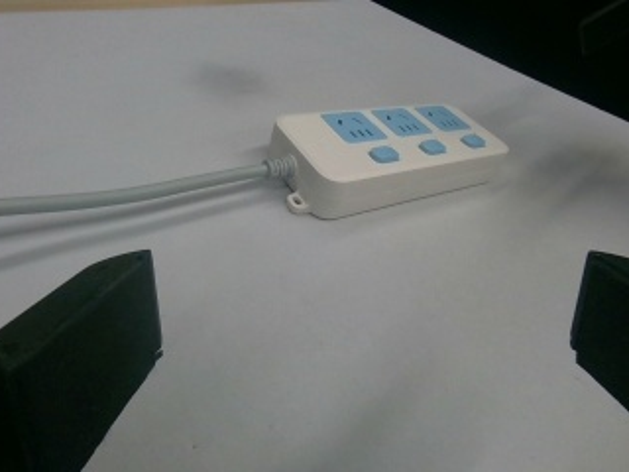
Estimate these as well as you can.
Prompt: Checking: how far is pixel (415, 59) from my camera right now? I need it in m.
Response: About 0.487m.

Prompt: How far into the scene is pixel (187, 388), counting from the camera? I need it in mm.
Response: 160mm or so.

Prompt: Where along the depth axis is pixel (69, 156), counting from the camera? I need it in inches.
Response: I'd estimate 9.5in.

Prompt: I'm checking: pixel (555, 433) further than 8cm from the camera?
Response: yep

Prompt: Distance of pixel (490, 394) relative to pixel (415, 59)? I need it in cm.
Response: Somewhere around 40.9cm.

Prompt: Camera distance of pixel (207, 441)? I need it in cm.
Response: I'd say 14.8cm.

